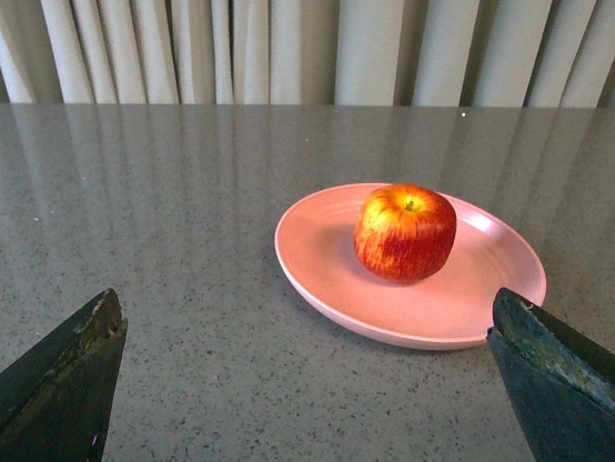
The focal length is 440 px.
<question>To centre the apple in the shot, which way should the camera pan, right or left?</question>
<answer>right</answer>
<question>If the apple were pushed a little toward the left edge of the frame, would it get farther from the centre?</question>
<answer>no</answer>
